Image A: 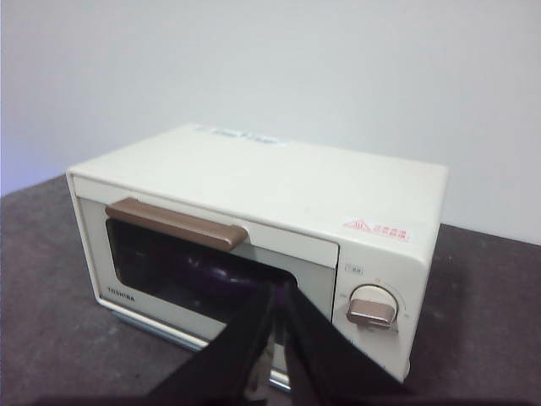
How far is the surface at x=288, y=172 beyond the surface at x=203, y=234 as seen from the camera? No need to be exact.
Something like 9 cm.
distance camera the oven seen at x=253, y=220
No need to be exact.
32 cm, roughly.
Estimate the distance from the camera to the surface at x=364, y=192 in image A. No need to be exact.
36 cm from the camera.
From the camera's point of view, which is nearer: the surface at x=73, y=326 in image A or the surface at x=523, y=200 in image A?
Closer: the surface at x=73, y=326 in image A
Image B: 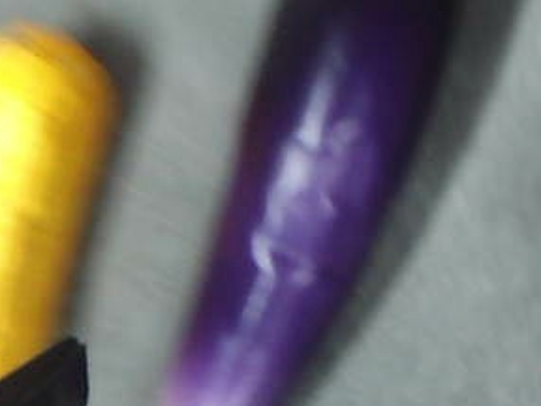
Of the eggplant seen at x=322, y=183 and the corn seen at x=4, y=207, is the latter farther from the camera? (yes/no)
yes
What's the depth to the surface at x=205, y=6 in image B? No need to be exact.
Roughly 26 cm from the viewpoint.
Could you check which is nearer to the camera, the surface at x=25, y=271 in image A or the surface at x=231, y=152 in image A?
Pretty sure it's the surface at x=231, y=152 in image A.
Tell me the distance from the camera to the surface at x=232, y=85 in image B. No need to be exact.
Its depth is about 26 cm.
